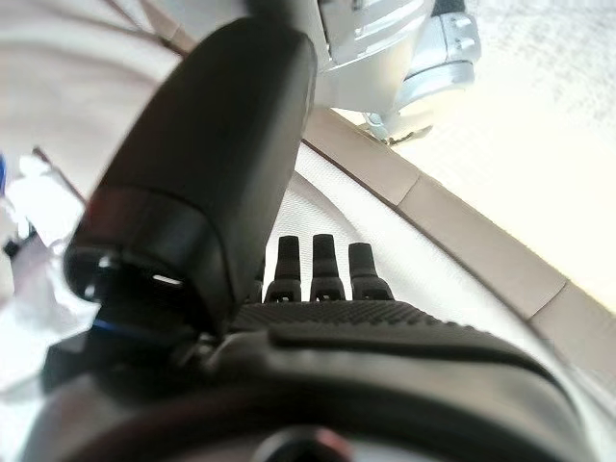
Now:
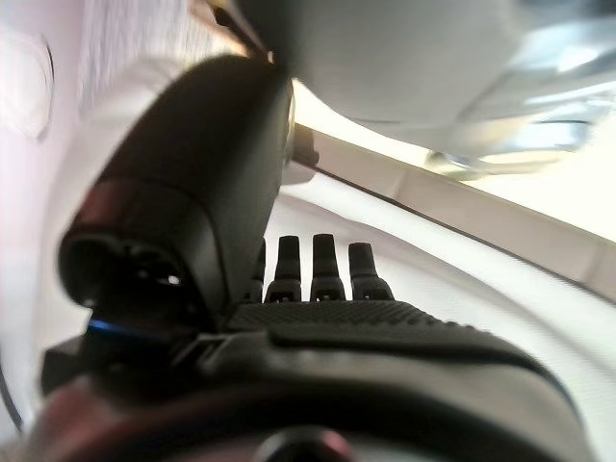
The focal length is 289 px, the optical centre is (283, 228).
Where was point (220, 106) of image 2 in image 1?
on the gripper
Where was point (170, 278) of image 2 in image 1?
on the gripper
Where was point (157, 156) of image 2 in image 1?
on the gripper
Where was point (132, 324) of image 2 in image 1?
on the gripper
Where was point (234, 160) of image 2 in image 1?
on the gripper
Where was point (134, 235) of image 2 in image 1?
on the gripper
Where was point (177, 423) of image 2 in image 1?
on the gripper
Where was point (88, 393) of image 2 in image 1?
on the gripper
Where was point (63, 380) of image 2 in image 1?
on the gripper
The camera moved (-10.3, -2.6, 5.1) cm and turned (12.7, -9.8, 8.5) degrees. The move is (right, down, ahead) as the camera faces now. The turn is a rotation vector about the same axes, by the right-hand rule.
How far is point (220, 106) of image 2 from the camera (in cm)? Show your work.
Match in image 1: it moves with the camera, so can't triangulate
Depth by eye: about 6.3 cm
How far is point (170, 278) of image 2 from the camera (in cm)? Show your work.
Match in image 1: it moves with the camera, so can't triangulate
Depth by eye: about 5.3 cm
